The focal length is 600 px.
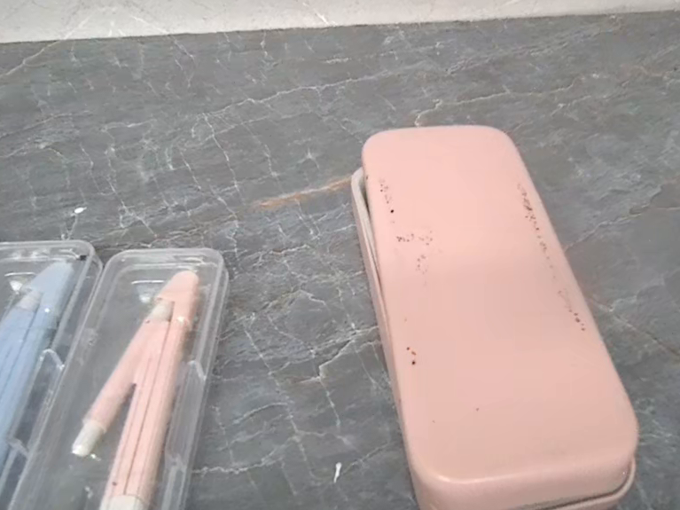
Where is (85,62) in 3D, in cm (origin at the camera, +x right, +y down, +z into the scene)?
(-14.3, -10.2, 38.5)

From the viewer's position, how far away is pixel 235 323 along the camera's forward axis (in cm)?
23.6

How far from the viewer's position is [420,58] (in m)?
0.37

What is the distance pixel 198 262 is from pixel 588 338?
158 millimetres

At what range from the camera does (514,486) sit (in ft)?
0.52

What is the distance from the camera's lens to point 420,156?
0.26m

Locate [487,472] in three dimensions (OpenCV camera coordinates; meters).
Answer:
(0.042, 0.057, 0.159)

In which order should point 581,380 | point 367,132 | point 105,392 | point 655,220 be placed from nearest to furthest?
point 581,380 < point 105,392 < point 655,220 < point 367,132

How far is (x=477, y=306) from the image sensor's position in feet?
0.66

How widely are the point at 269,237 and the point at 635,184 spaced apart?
0.580ft

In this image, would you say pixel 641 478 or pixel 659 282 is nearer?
pixel 641 478

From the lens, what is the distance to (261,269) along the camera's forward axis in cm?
25.5

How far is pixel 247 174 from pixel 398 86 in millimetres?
107

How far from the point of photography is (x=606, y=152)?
11.67 inches

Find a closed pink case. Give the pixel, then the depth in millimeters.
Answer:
(490, 327), 193 millimeters

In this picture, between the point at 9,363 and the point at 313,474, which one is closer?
the point at 313,474

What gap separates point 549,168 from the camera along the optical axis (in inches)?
11.47

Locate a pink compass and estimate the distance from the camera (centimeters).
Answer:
(131, 437), 20.3 centimeters

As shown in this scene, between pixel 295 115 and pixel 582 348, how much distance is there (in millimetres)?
205
